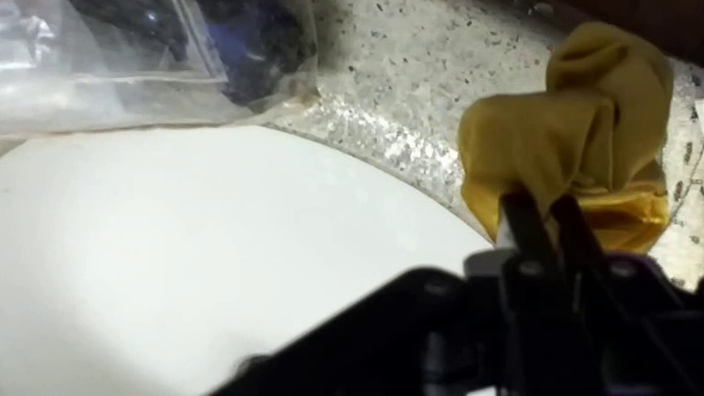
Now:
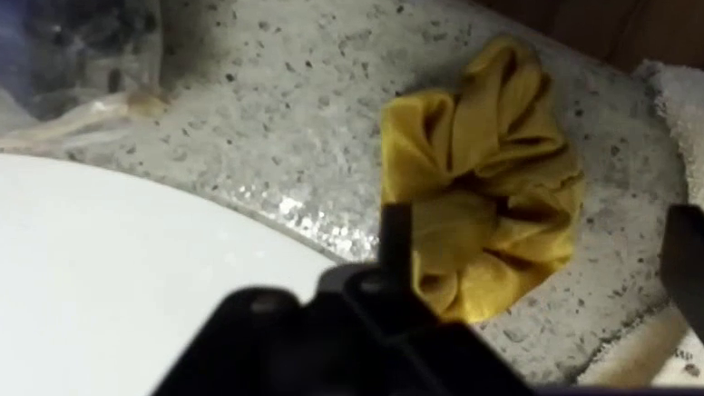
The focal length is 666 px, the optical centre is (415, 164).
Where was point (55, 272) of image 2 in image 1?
[224, 193]
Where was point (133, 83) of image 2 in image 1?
[303, 87]
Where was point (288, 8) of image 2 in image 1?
[391, 22]
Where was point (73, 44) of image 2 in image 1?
[272, 70]
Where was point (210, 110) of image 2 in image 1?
[336, 90]
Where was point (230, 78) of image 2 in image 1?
[351, 69]
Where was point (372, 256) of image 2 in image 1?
[446, 188]
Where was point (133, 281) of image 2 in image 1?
[279, 200]
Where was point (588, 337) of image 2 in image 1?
hidden
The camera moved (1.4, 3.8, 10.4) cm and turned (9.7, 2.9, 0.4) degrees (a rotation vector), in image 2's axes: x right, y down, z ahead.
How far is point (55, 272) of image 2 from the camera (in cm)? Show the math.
Same point in image 1: (224, 193)
Lens distortion: small
Without the rotation = (224, 193) rotated by (-9.7, -2.9, -0.4) degrees = (183, 311)
Shift in x = 183 − 55 = 128 px
Pixels from centre = 183 − 415 = -232 px
Depth = (focal length × move right − pixels from centre × move ahead) ÷ shift = (666 × 1.4 − (-232) × 10.4) ÷ 128 = (932.4 − (-2412.8)) ÷ 128 = 3345.2 ÷ 128 = 26.1 cm
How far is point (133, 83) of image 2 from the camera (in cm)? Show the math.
Same point in image 1: (303, 87)
Lens distortion: small
Without the rotation = (303, 87) rotated by (-9.7, -2.9, -0.4) degrees = (268, 201)
Shift in x = 268 − 133 = 135 px
Pixels from centre = 268 − 415 = -147 px
Depth = (focal length × move right − pixels from centre × move ahead) ÷ shift = (666 × 1.4 − (-147) × 10.4) ÷ 135 = (932.4 − (-1528.8)) ÷ 135 = 2461.2 ÷ 135 = 18.2 cm
